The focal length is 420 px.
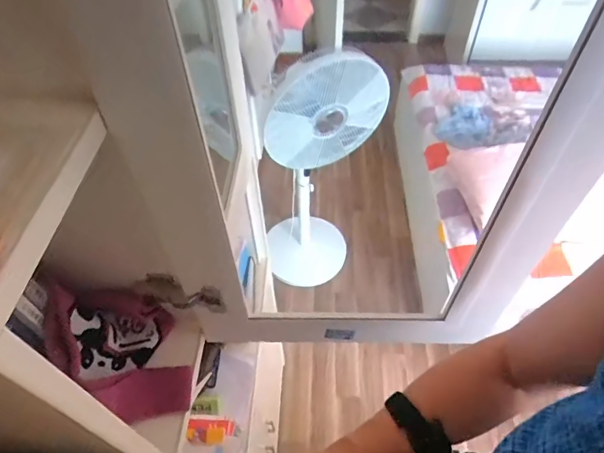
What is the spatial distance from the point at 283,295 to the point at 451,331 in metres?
1.571

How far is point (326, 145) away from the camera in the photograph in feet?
4.759

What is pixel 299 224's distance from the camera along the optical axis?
2.069m

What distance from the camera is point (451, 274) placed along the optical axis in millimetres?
1574

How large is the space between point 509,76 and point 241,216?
6.688 ft

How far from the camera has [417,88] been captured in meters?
2.335

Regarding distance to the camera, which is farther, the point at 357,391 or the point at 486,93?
the point at 486,93

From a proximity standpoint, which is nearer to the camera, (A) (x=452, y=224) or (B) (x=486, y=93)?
(A) (x=452, y=224)

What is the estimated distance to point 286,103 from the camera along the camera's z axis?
1.226 metres

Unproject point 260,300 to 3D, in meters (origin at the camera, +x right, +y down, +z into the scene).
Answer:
(-0.108, 0.193, 1.085)

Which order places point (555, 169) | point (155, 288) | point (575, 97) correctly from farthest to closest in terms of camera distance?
point (155, 288), point (555, 169), point (575, 97)

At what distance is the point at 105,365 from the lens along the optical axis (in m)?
0.520

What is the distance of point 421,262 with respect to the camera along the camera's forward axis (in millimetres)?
1615

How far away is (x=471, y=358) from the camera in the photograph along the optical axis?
1.354 ft

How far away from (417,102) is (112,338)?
1.959 meters

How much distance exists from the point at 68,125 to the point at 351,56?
102.6 cm

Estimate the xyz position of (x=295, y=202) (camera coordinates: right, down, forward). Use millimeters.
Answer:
(-30, -109, 1875)

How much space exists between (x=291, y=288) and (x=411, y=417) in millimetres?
1681

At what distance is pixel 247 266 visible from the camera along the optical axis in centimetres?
103.7

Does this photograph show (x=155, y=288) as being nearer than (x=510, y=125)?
Yes

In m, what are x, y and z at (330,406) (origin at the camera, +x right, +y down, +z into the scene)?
(0.111, 0.694, 1.604)

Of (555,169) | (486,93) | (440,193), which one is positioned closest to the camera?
(555,169)

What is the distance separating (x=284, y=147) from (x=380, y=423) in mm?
1086
